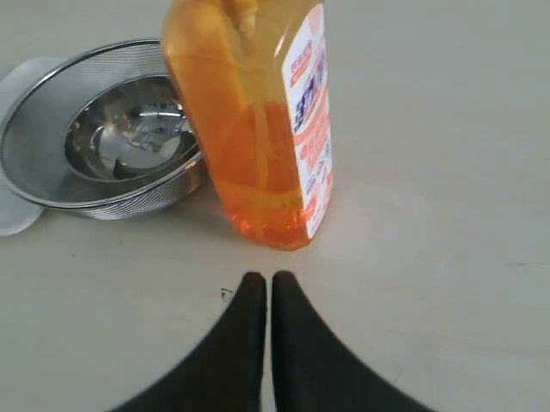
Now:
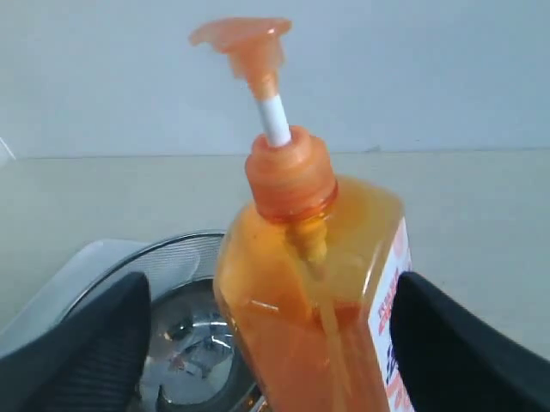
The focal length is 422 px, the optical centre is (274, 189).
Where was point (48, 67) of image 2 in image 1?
out of view
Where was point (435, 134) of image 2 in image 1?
out of view
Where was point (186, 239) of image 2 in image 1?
[131, 46]
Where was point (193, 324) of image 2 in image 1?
[143, 114]
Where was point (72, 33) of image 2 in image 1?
out of view
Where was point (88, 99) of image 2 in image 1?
out of view
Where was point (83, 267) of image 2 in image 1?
[25, 80]
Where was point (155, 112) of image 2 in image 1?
out of view
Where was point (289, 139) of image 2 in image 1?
out of view
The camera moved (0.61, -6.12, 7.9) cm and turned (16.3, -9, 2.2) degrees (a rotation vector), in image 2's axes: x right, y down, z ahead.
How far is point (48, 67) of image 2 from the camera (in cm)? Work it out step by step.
Same point in image 1: out of view, so can't triangulate
Depth by eye: about 71.9 cm
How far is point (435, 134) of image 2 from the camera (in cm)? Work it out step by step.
Same point in image 1: out of view, so can't triangulate
Depth by eye: about 52.6 cm
